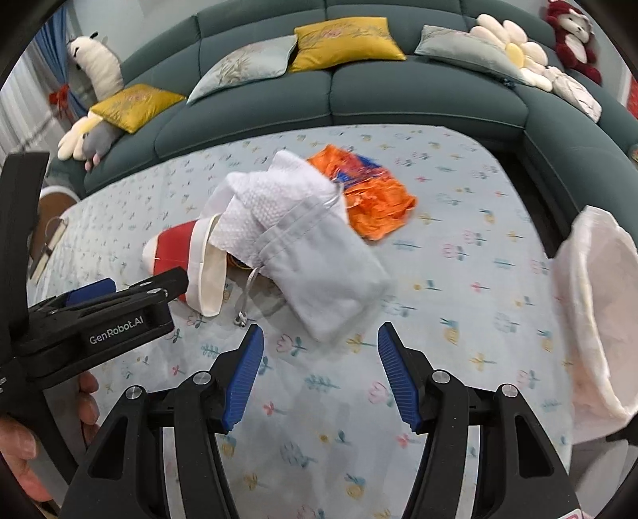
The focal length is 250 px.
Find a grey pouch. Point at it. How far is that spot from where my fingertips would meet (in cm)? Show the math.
Where the fingertips would meet: pixel (322, 337), depth ~ 12.9 cm
Grey pouch: pixel (329, 276), depth ~ 17.3 cm
Ahead = object depth - fingertip depth = 17.3 - 12.9 = 4.4 cm
Right of the fingertips ~ 0.5 cm
Down from the fingertips ~ -3.1 cm
Straight-line distance = sqrt(ahead**2 + right**2 + down**2) = sqrt(4.4**2 + 0.5**2 + (-3.1)**2) = 5.4 cm
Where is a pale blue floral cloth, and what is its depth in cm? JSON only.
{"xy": [322, 444], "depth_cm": 13.9}
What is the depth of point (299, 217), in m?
0.189
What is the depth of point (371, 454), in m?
0.129
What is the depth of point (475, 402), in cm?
6.5
